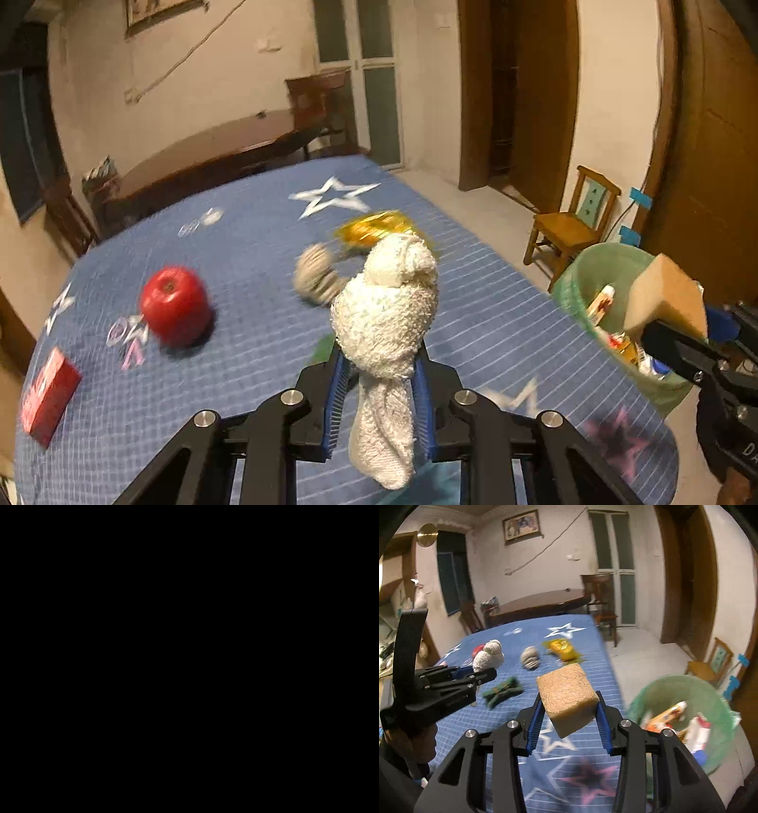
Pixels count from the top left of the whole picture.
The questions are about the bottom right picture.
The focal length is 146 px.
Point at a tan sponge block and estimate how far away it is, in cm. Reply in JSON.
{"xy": [566, 694], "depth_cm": 10.3}
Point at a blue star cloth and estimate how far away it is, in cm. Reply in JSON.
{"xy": [537, 772], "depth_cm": 15.1}
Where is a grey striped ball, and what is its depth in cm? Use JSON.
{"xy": [530, 656], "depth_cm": 35.5}
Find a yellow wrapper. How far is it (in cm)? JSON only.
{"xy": [563, 648], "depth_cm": 35.9}
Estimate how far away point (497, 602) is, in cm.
199.3
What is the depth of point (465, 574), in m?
1.54
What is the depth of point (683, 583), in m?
1.25
